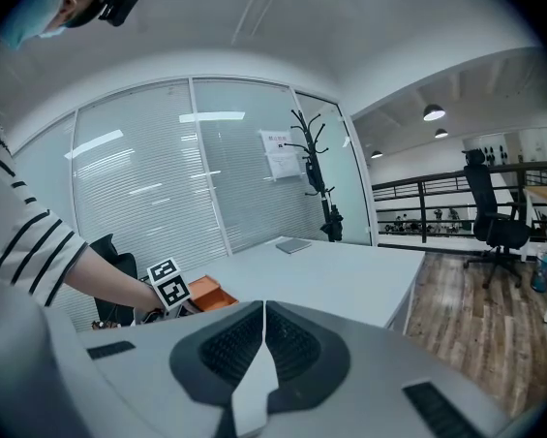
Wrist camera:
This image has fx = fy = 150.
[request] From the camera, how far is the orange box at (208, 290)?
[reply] Around 41.7 cm
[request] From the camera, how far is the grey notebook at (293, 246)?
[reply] Around 85.4 cm
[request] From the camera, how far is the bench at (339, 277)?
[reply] Around 43.8 cm
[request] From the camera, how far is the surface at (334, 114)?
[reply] Around 190.5 cm
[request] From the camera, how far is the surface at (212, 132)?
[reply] Around 106.4 cm
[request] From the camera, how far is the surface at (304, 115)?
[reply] Around 161.4 cm
